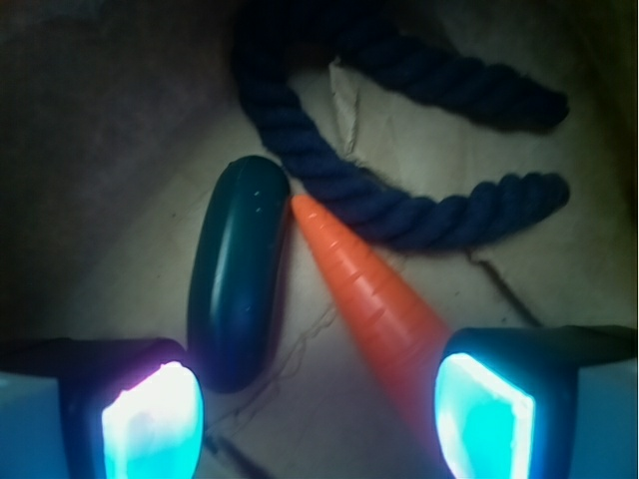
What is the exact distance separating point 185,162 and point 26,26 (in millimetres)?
58

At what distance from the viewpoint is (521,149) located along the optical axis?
0.371ft

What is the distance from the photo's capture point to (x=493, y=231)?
0.324 ft

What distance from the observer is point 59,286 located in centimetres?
10.7

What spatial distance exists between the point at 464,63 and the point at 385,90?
27mm

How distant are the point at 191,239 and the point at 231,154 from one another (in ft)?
0.110

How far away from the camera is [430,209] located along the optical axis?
99mm

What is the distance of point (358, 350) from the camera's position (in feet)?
0.346

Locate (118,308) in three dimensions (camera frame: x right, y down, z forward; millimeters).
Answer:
(-64, 22, 112)

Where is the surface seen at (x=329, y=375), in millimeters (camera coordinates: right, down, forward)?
(9, 42, 105)

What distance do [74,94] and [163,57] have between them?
1.10 inches

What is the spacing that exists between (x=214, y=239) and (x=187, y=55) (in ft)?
0.194

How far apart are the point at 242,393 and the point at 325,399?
1.08 inches

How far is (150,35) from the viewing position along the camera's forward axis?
9.0 centimetres

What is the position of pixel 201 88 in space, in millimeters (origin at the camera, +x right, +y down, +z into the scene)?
(-35, -53, 110)

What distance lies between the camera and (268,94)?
10.6 centimetres

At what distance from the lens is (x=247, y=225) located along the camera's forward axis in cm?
9.7

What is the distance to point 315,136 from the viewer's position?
107mm
